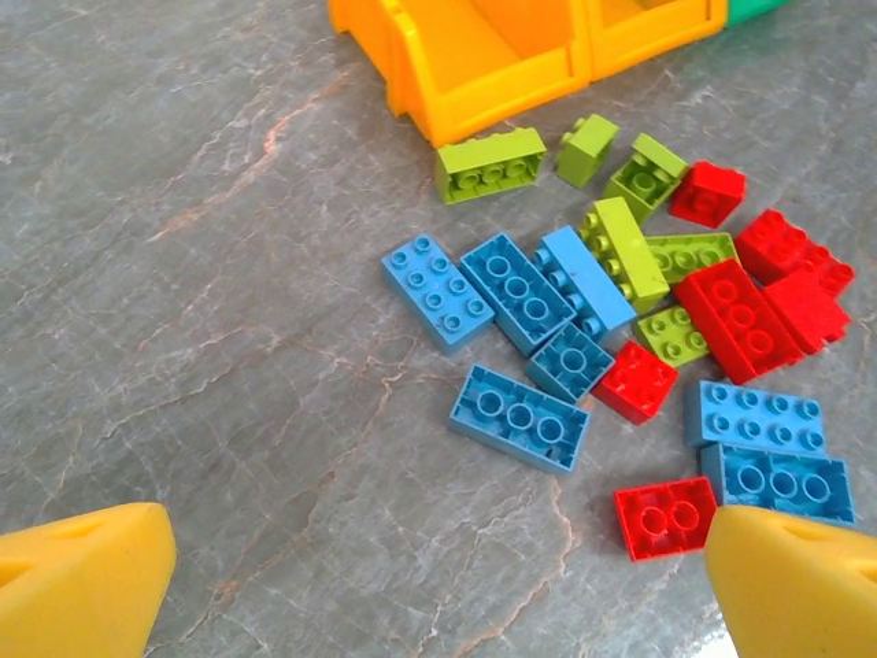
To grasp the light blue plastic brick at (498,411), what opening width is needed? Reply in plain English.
Looks like 3.4 centimeters.
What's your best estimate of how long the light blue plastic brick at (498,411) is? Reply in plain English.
close to 6.4 centimeters
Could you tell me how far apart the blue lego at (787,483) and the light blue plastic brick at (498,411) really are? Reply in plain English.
They're about 14.8 centimeters apart.
